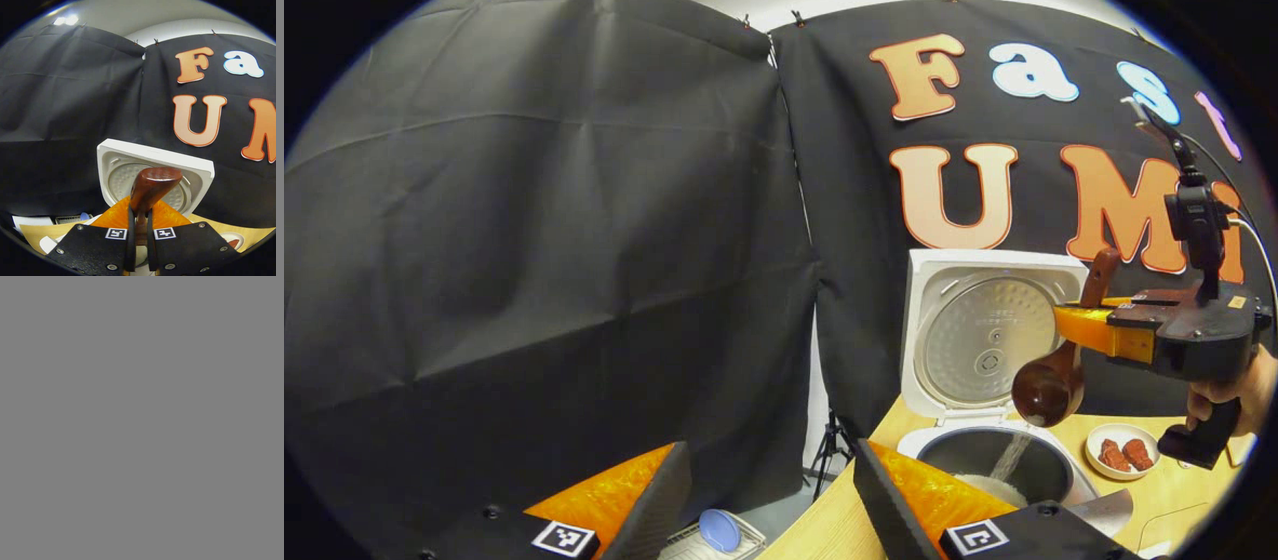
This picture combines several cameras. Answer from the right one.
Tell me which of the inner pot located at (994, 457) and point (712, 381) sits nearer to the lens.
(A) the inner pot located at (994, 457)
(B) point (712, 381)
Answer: A
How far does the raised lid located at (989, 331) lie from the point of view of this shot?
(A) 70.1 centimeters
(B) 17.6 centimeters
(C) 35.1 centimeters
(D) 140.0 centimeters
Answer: C
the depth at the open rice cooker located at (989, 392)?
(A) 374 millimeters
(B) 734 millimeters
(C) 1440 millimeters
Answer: A
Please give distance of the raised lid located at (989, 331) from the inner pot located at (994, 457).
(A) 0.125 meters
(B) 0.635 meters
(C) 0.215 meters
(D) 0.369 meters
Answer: C
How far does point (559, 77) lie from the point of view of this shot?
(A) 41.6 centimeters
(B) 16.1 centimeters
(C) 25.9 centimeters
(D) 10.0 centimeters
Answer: A
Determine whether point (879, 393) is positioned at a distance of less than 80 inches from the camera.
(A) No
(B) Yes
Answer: B
